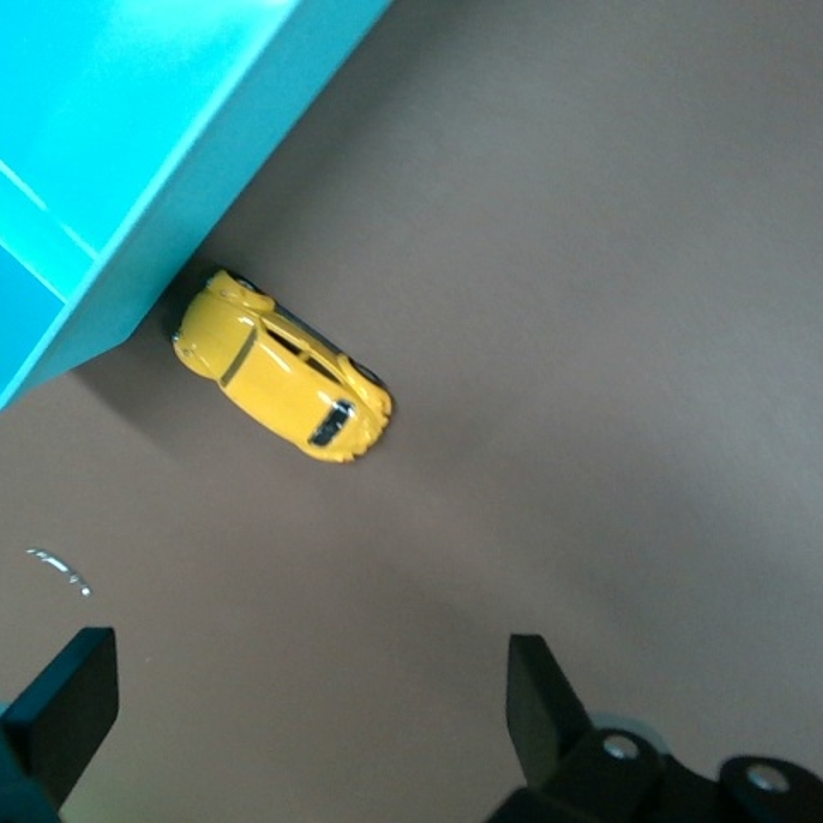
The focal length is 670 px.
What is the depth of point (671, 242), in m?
0.283
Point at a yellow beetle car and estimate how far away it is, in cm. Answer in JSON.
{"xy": [283, 372], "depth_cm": 29.6}
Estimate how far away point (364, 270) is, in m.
0.308
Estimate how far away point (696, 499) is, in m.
0.310
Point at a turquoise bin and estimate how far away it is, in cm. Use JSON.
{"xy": [19, 163], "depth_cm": 31.9}
